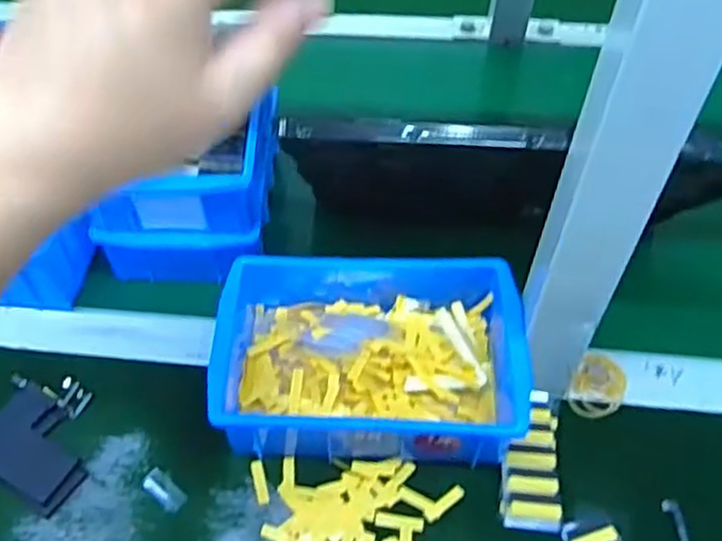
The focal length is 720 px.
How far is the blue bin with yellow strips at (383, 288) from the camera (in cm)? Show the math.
Edge pixels: (207, 361), (532, 365)
Actual size ≈ 22.9 cm
Size in the image = sqrt((532 - 207)^2 + (365 - 361)^2) = 325 px
Distance = focal length * actual size / size in the image = 720 * 22.9 / 325 = 50.7 cm
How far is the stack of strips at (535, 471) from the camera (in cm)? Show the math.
Edge pixels: (534, 391), (534, 532)
Actual size ≈ 9.4 cm
Size in the image = 532 - 391 = 141 px
Distance = focal length * actual size / size in the image = 720 * 9.4 / 141 = 48.0 cm
